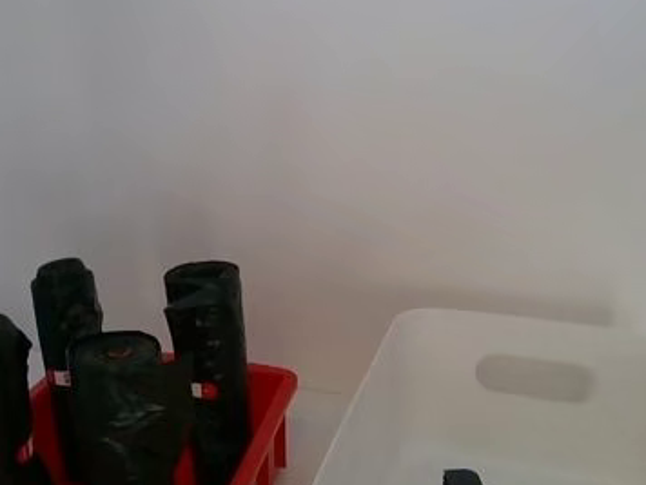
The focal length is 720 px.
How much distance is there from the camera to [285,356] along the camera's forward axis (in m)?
0.62

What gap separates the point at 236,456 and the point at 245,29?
306 millimetres

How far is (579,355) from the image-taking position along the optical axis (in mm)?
487

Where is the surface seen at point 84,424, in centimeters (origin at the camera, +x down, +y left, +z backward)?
(8.9, 11.7, -33.9)

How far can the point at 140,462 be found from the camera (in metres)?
0.34

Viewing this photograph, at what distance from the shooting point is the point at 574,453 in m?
0.50

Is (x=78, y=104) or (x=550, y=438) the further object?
(x=78, y=104)

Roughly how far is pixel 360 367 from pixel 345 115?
0.699 feet

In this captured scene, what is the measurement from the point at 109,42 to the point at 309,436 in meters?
0.35

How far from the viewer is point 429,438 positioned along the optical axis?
0.52 m

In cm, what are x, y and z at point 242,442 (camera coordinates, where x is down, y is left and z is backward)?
(13.2, 5.4, -46.5)

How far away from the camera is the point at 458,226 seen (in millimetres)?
546

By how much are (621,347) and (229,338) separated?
0.26 m

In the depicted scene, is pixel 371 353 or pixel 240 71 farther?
pixel 371 353

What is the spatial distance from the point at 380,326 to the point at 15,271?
0.34 meters

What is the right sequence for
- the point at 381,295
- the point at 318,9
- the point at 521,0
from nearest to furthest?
1. the point at 521,0
2. the point at 318,9
3. the point at 381,295

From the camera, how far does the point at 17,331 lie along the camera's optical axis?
0.37m

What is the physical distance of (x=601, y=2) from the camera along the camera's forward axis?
475 mm

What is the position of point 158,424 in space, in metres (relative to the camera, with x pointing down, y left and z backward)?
(0.088, 0.080, -0.339)

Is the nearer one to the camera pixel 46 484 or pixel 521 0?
pixel 46 484

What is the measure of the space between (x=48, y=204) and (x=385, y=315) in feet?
1.02

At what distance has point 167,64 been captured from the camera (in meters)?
0.56

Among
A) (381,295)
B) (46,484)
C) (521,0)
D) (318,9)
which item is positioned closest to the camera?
(46,484)
